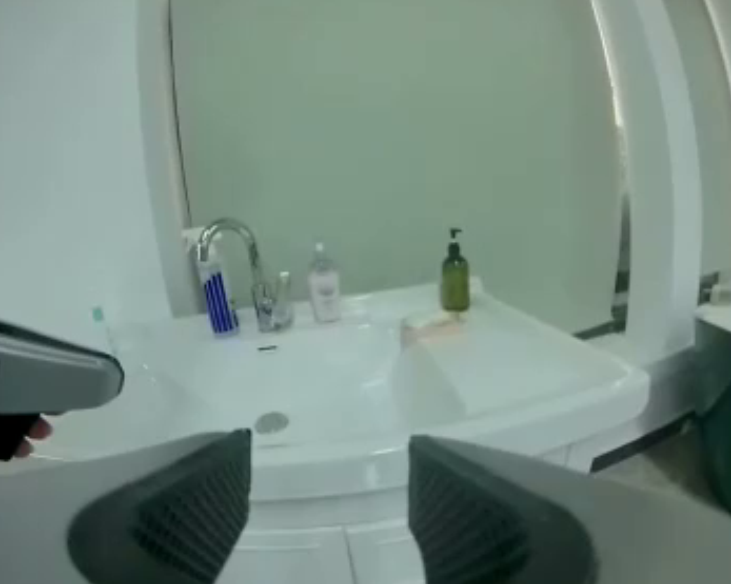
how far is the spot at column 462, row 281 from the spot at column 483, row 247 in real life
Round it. 35 cm
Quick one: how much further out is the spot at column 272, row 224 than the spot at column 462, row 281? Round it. 17 cm
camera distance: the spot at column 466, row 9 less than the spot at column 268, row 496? Nope
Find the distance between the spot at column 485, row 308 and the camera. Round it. 68 cm
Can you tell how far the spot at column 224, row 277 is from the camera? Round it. 64 cm
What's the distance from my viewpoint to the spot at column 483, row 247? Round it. 98 cm
